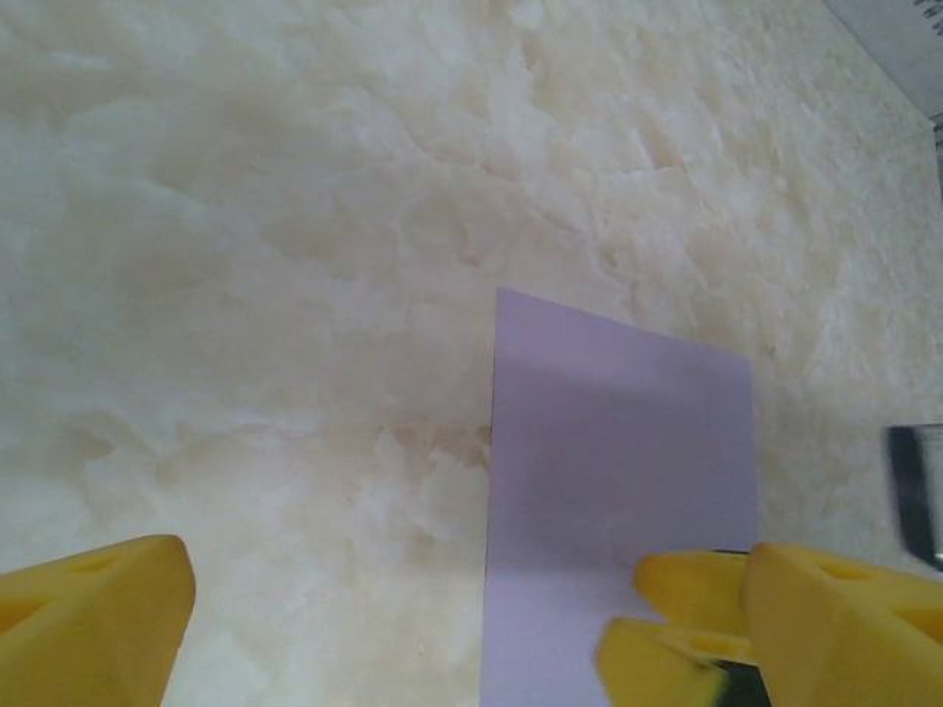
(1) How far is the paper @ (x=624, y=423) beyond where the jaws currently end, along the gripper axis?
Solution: Roughly 16.4 centimetres
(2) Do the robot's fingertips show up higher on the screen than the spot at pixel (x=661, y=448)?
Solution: No
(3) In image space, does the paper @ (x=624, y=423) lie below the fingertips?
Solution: No
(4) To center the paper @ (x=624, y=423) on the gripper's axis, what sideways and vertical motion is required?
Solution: Right by 7.4 centimetres; down by 7.5 centimetres
